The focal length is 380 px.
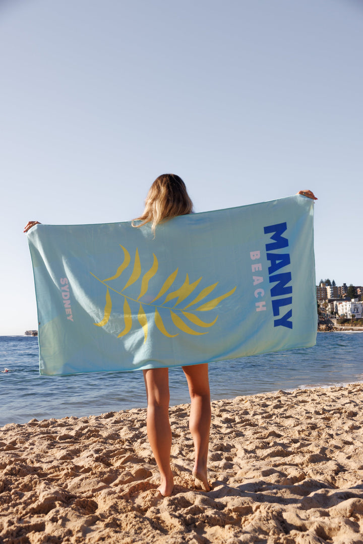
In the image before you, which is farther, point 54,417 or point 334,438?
point 54,417

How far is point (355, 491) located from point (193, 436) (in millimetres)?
976

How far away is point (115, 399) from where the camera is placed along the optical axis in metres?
6.87

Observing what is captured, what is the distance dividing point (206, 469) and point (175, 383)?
637 centimetres

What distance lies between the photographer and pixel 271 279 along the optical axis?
265cm

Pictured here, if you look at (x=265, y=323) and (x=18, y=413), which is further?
(x=18, y=413)

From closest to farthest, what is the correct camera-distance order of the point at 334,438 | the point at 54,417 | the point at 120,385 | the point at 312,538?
the point at 312,538, the point at 334,438, the point at 54,417, the point at 120,385

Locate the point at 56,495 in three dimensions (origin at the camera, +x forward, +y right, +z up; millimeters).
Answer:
(2178, -721, -1285)

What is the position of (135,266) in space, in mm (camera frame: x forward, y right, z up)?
(2490, -304, 36)

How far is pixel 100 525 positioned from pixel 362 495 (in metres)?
1.44

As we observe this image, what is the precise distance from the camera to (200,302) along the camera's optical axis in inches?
98.0

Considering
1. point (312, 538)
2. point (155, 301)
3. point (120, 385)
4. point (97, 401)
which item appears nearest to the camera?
point (312, 538)

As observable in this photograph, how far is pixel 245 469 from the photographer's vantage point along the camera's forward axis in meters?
2.61

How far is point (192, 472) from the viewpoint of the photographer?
2.35 metres

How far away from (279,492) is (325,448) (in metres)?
0.98

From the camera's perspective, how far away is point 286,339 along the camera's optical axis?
8.55ft

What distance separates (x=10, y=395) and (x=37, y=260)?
618 cm

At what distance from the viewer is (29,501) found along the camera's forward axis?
2.14m

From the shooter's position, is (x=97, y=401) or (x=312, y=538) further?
(x=97, y=401)

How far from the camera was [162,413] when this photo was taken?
2111 millimetres

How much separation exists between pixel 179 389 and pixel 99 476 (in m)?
5.42

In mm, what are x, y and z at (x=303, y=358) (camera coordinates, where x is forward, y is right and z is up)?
(15023, 4834, -3443)

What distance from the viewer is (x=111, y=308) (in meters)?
2.52
